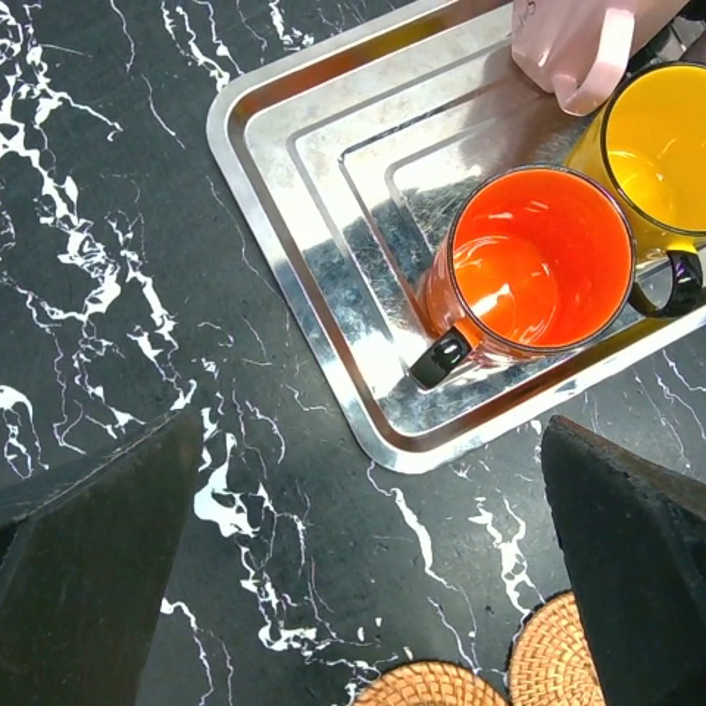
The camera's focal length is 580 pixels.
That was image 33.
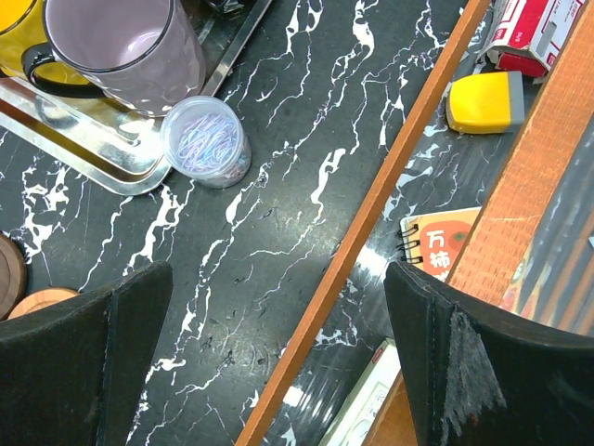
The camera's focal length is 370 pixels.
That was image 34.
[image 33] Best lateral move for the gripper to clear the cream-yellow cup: left.
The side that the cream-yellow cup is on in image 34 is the left.
